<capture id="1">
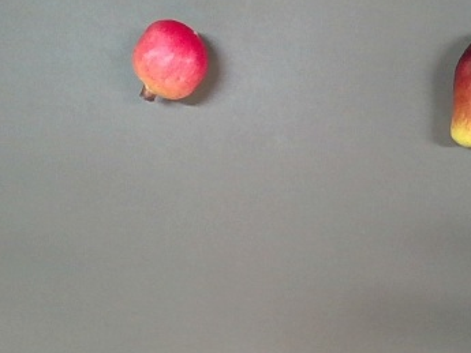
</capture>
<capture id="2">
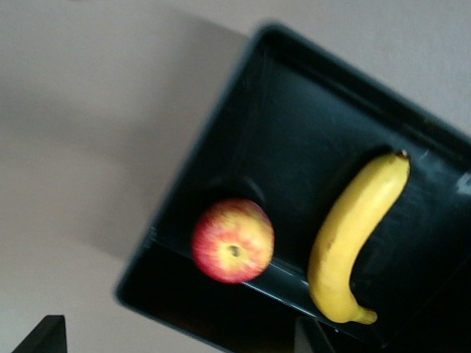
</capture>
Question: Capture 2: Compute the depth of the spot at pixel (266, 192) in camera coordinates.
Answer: Roughly 38.6 cm.

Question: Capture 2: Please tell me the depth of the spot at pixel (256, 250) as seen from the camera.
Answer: Around 33.2 cm.

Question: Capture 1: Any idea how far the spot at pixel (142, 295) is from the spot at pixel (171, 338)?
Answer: Roughly 6.5 cm.

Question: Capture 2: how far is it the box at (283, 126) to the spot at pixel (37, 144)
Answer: ~23.5 cm

